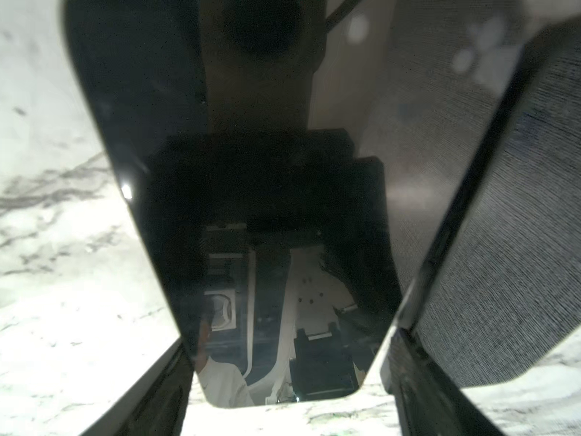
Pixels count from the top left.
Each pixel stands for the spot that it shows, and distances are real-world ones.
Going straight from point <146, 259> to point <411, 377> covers 9 cm.
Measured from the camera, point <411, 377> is 8 cm away.
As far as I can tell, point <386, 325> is 9 cm from the camera.
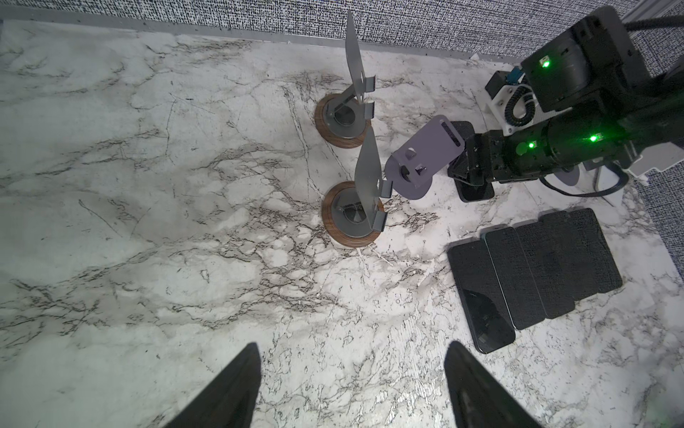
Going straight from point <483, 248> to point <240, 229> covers 37 cm.
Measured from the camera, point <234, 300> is 28 cm away.
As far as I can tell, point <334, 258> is 33 cm from the camera.
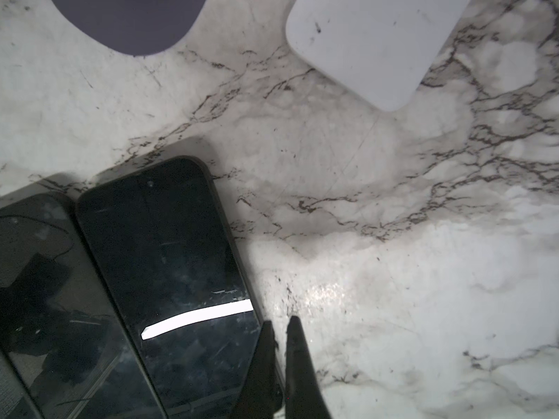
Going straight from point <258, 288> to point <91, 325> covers 9 cm.
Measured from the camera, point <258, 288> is 13 cm away.
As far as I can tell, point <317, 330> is 14 cm from the camera.
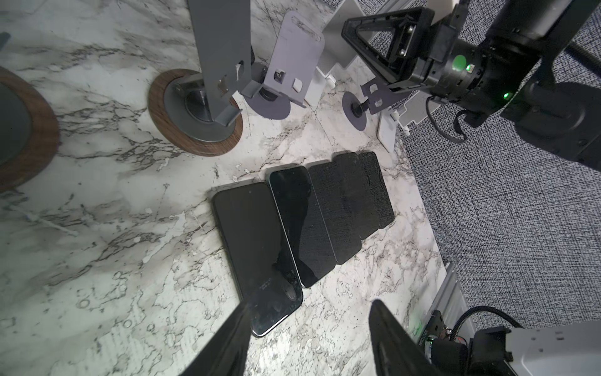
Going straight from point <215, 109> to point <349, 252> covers 26 cm.
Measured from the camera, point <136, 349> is 16 cm away.
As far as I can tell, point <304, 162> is 32 cm from the camera.
